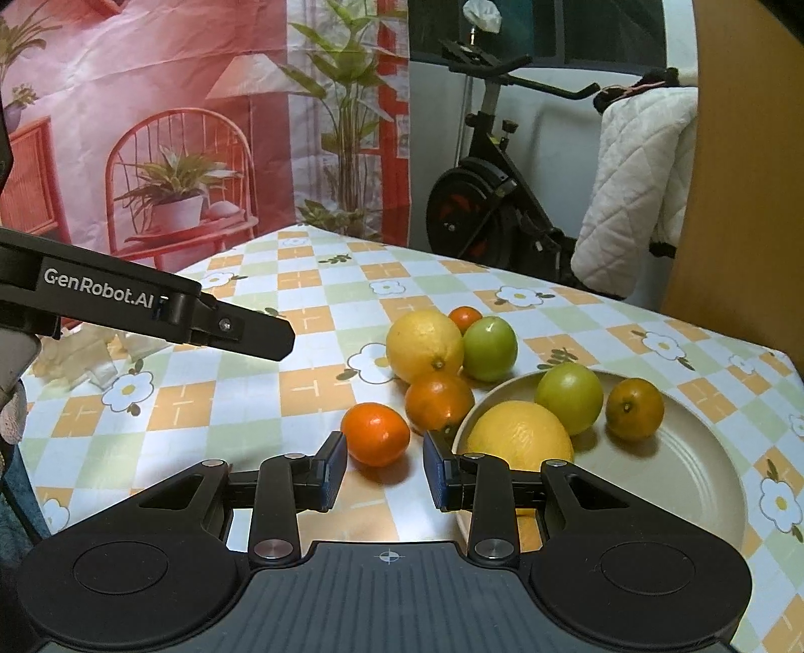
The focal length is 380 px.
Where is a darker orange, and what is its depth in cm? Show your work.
Pixel: (440, 401)
Opposite edges: (406, 411), (470, 388)
Size in the image = sqrt((470 - 406)^2 + (411 - 388)^2) = 68 px
Actual size ≈ 4.2 cm
Depth = focal length * actual size / size in the image = 380 * 4.2 / 68 = 23.5 cm
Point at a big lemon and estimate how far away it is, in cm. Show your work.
Pixel: (424, 345)
Opposite edges: (386, 353), (462, 337)
Size in the image = sqrt((462 - 386)^2 + (353 - 337)^2) = 78 px
Actual size ≈ 5.5 cm
Depth = focal length * actual size / size in the image = 380 * 5.5 / 78 = 26.8 cm
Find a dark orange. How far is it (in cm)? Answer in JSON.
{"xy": [635, 409], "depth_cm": 19.9}
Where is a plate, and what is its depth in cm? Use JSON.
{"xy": [648, 472], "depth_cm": 19.2}
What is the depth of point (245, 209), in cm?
92.5
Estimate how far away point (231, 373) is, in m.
0.300
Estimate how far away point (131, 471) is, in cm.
20.6
